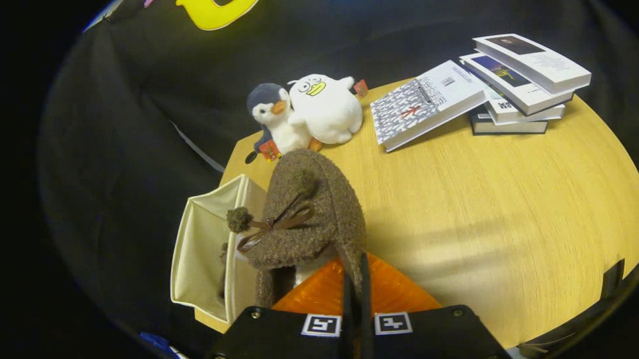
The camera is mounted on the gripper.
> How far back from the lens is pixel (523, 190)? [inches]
approximately 9.4 in
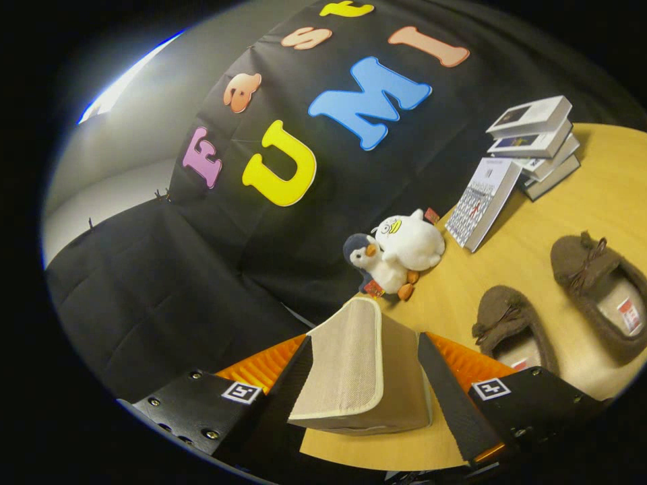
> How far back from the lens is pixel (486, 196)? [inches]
approximately 15.8 in
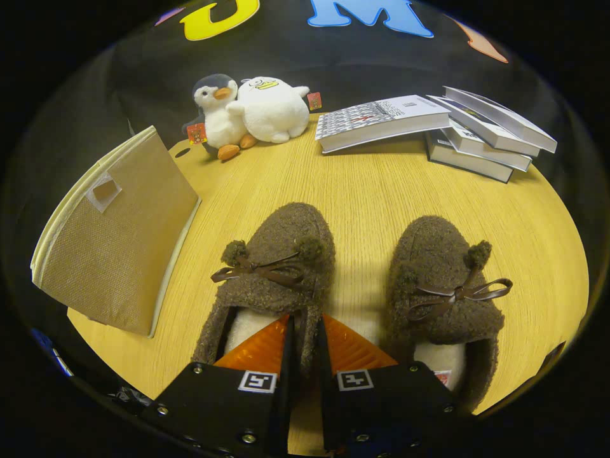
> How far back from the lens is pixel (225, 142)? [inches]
approximately 15.8 in
